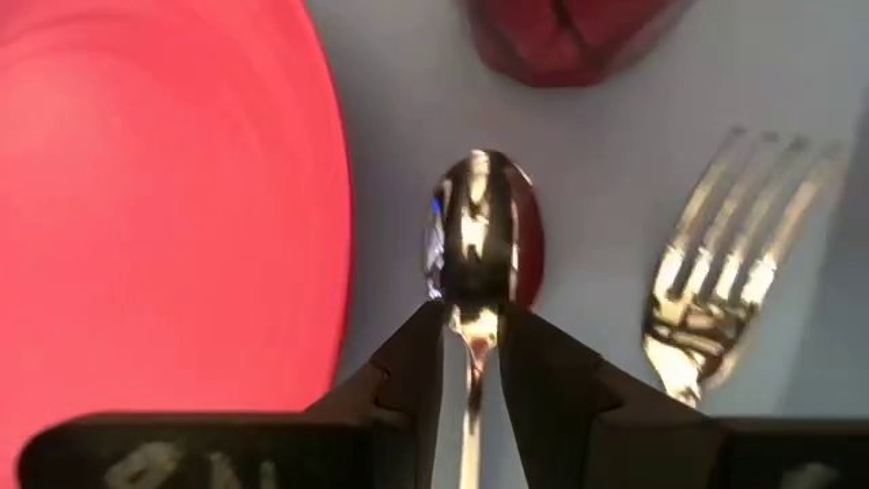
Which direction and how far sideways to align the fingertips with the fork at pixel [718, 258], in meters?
For the fork at pixel [718, 258]: 0.069 m to the right.
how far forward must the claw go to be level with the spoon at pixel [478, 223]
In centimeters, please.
Something like 1.7 cm.
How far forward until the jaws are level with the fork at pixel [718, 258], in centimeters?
Roughly 1.8 cm ahead of the tips.
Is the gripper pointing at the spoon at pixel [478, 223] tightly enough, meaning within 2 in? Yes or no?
yes
